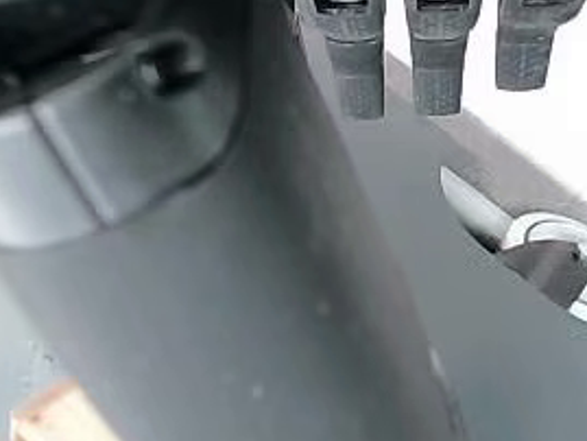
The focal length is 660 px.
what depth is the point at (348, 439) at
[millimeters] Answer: roughly 78 mm
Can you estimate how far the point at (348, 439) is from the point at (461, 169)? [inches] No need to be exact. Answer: roughly 23 in
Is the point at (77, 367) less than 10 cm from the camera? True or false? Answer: true
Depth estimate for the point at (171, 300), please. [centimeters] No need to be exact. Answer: roughly 6 cm
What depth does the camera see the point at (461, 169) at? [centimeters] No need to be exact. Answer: roughly 63 cm
